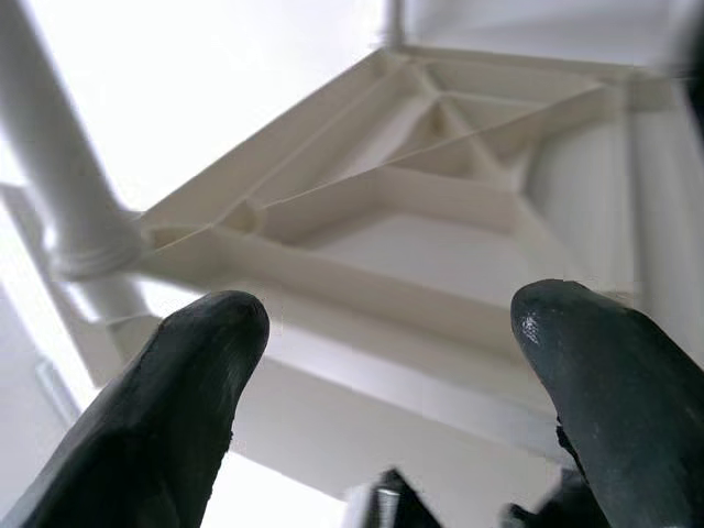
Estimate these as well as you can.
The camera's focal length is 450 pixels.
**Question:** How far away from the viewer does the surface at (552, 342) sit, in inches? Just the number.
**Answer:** 3.3

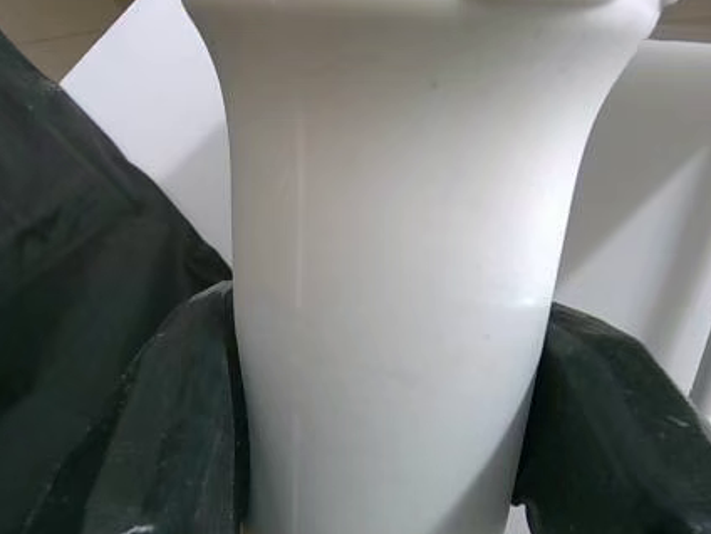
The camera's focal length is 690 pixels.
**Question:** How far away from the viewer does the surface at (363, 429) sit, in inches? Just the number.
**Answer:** 2.8

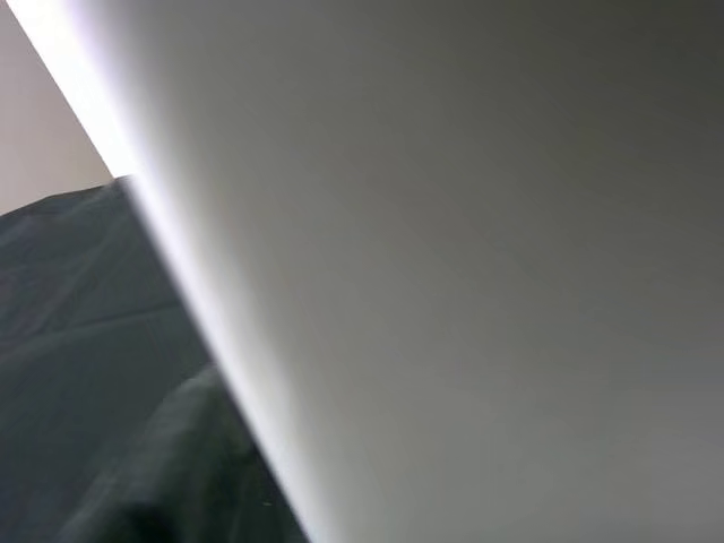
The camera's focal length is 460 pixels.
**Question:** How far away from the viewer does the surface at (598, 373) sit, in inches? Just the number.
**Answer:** 2.6

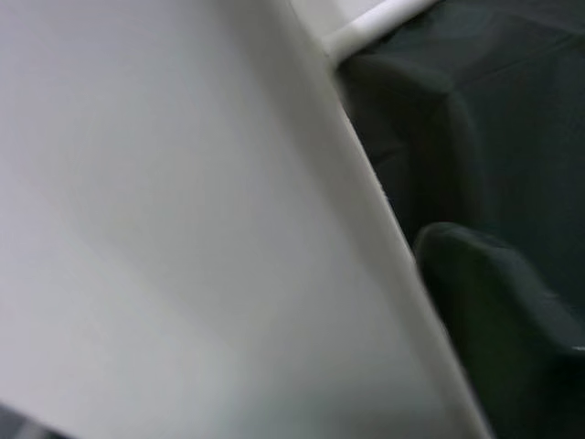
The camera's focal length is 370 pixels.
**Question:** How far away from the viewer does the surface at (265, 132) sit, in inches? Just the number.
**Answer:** 3.1

